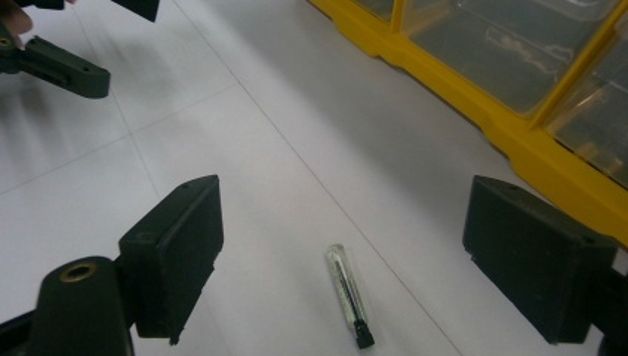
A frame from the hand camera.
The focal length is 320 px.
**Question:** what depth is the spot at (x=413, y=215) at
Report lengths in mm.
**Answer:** around 192 millimeters

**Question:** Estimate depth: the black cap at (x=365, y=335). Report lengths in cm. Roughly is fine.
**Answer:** around 15 centimeters

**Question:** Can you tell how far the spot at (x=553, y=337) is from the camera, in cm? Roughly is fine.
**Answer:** around 7 centimeters

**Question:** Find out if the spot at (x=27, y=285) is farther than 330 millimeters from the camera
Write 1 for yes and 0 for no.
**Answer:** 0

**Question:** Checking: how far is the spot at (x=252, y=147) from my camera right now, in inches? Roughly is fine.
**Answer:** around 9 inches

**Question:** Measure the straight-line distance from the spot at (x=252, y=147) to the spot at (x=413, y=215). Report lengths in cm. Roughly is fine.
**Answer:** around 12 centimeters

